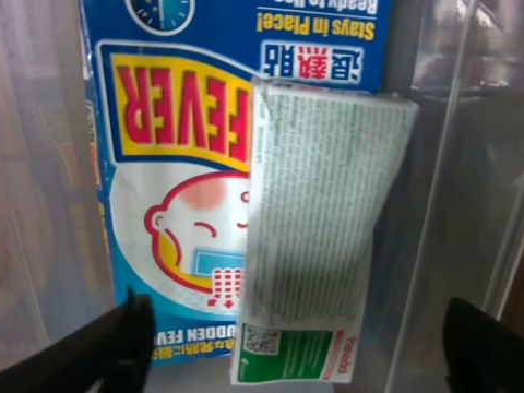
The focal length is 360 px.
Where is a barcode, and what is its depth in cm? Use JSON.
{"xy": [262, 340], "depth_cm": 13.8}
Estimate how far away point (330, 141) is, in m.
0.111
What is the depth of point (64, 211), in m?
0.163
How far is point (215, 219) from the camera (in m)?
0.139
